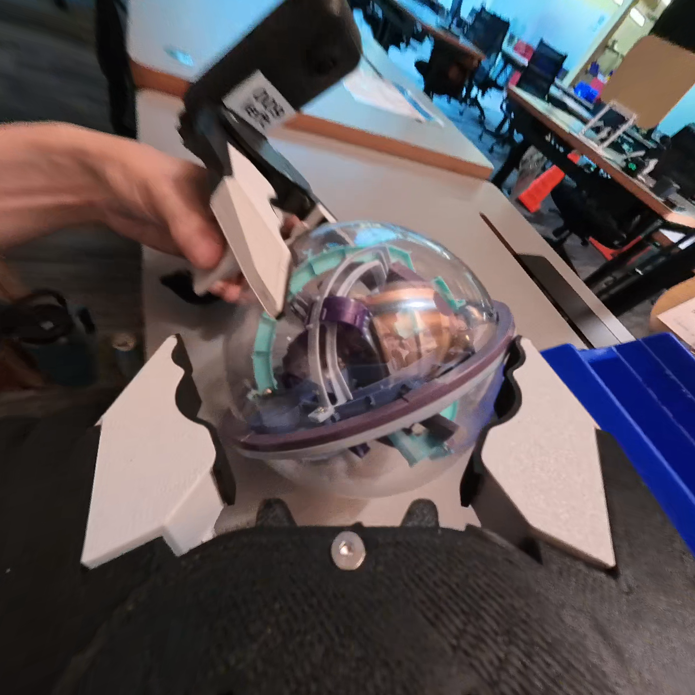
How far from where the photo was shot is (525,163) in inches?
87.72

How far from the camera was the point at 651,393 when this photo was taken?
34.7 cm

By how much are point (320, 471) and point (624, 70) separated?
86.07 inches

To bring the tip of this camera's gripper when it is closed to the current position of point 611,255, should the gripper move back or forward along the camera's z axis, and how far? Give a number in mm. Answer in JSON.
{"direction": "forward", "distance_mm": 2720}

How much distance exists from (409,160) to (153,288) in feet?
1.958

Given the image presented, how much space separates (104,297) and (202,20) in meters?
0.819

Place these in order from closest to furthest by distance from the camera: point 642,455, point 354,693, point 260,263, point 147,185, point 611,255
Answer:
1. point 354,693
2. point 260,263
3. point 147,185
4. point 642,455
5. point 611,255

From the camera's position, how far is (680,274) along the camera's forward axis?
63.6cm

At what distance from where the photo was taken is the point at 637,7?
15.434 feet

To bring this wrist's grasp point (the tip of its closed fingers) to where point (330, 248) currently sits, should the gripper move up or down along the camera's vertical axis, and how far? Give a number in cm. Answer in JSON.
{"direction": "up", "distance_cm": 3.0}

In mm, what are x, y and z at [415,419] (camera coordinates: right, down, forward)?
(22, 23, 95)

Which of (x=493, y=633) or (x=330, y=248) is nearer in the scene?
(x=493, y=633)

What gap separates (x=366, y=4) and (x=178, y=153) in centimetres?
438.6

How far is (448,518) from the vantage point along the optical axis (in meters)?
0.230

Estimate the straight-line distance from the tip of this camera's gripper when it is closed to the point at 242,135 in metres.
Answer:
0.119

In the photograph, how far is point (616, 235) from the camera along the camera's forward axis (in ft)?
6.074

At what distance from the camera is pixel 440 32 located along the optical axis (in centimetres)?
232.2

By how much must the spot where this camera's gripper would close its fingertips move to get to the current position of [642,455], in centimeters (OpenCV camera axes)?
(20.8, 9.0, 5.3)

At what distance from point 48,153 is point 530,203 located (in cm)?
377.6

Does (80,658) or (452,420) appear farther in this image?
(452,420)

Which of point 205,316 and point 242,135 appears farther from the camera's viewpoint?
point 205,316

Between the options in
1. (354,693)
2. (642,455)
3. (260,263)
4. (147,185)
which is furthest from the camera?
(642,455)

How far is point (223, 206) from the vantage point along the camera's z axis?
0.121 meters

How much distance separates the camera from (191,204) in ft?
0.492

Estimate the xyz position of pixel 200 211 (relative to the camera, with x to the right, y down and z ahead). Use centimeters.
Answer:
(-7.5, -6.9, 14.9)

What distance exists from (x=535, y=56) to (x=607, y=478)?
198.32 inches

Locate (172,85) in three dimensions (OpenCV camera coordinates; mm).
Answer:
(-250, -375, 417)
